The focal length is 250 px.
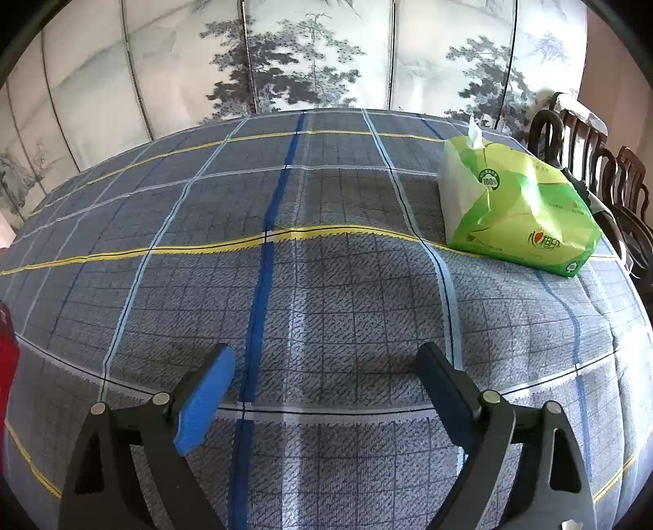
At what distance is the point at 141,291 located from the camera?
5.51 inches

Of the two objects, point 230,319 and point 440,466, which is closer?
point 440,466

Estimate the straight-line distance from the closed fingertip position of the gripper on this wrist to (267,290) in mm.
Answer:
43

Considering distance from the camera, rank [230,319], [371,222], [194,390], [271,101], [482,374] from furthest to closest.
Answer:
[271,101] > [371,222] > [230,319] > [482,374] > [194,390]

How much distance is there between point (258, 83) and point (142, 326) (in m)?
0.878

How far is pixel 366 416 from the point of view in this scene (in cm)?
9.1

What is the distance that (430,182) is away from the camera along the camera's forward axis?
0.679 ft

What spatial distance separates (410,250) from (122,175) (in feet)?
1.425

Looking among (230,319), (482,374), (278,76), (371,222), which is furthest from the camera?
(278,76)

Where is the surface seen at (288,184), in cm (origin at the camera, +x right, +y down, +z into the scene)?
(-3.2, -8.1, 20.7)

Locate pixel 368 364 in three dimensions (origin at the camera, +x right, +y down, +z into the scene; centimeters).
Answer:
(1.9, 3.9, 10.5)

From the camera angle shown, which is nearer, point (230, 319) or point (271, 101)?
point (230, 319)

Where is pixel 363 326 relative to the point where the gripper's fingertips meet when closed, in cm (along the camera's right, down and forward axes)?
(1.7, -1.3, -1.4)

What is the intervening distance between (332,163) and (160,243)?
0.570ft

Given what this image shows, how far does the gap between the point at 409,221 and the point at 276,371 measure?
0.440 ft

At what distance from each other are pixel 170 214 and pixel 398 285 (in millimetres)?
202

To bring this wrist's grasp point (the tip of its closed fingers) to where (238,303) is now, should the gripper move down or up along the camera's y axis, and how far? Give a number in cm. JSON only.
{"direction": "up", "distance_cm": 2.2}

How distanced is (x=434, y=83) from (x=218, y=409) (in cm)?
108.7

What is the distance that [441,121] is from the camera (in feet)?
1.148

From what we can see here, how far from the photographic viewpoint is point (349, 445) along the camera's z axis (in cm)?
8.4

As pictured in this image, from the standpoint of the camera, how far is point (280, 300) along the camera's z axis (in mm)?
129

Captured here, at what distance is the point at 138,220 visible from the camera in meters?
0.196

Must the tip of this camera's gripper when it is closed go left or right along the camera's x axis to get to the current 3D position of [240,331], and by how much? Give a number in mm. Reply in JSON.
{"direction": "left", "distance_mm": 44}

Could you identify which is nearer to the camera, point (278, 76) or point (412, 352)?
point (412, 352)

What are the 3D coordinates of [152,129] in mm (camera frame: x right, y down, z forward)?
(-727, -617, 727)

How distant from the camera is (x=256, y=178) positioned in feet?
0.714

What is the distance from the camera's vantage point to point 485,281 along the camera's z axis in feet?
0.422
